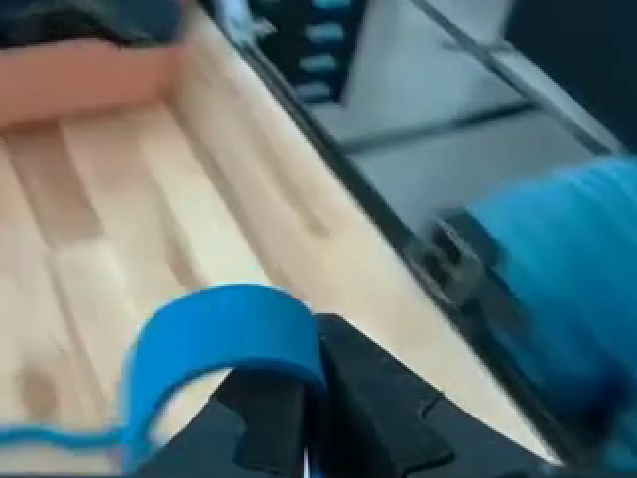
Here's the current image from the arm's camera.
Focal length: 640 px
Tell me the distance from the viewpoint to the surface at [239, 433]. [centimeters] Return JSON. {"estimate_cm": 6.5}
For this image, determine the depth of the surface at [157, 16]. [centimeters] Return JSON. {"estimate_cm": 24.2}
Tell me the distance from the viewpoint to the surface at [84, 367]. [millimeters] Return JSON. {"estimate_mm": 351}
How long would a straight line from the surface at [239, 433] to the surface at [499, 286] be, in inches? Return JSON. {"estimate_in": 13.9}
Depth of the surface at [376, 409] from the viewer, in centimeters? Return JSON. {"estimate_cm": 7.2}
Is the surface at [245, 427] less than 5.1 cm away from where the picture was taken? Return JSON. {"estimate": false}
